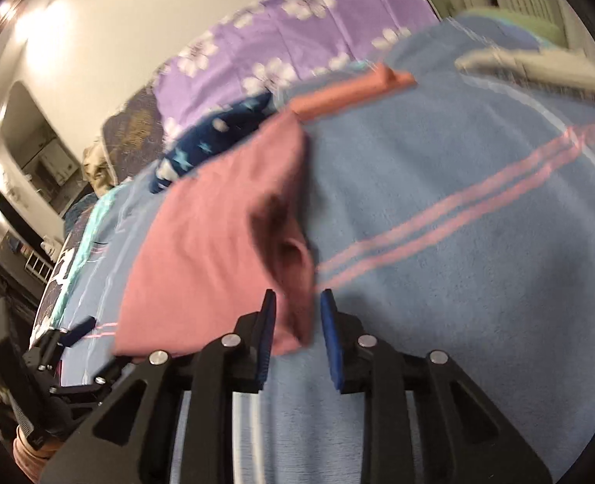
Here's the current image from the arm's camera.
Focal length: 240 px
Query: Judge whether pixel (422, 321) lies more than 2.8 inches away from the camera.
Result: Yes.
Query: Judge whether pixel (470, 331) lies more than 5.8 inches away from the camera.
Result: No.
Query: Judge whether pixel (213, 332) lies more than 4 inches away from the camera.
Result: Yes.
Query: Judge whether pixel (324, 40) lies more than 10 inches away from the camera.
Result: Yes.
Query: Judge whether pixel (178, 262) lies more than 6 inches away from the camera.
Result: Yes.
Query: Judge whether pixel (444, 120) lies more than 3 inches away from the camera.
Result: Yes.
